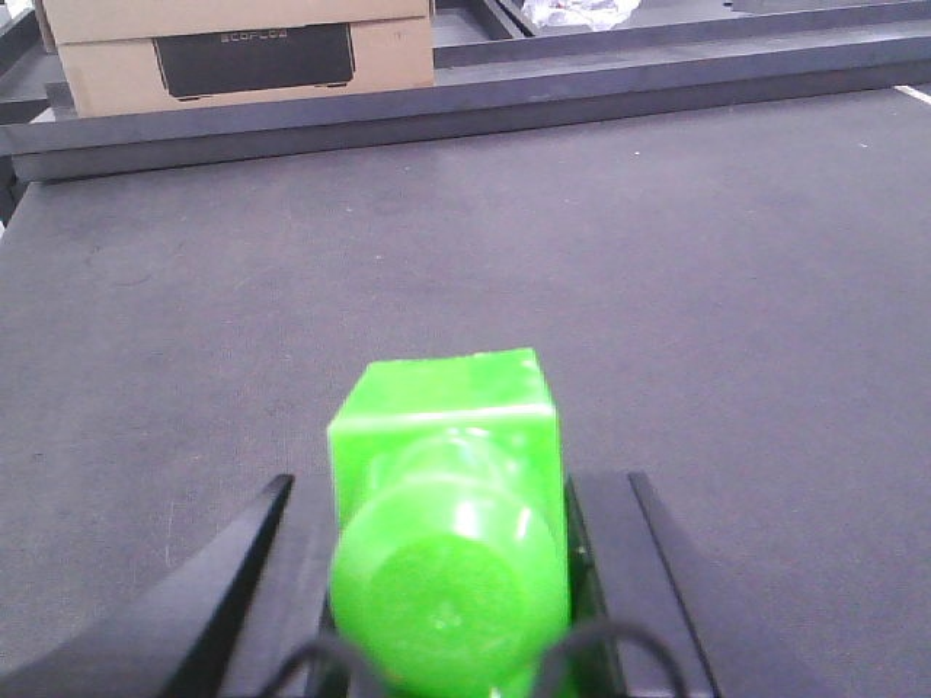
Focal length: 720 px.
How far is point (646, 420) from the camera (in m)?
0.594
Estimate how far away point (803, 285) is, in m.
0.736
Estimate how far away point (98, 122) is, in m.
0.915
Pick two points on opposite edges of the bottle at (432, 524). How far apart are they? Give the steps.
Actual size: about 3.0 cm
Edges: (338, 525), (564, 523)
Apparent size = sqrt((564 - 338)^2 + (525 - 523)^2) = 226 px
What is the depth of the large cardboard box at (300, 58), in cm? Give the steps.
Actual size: about 46.2 cm
Edges: (61, 58), (431, 58)
Apparent size = 431 - 61 = 370 px
Depth = focal length * actual size / apparent size = 720 * 46.2 / 370 = 89.9 cm
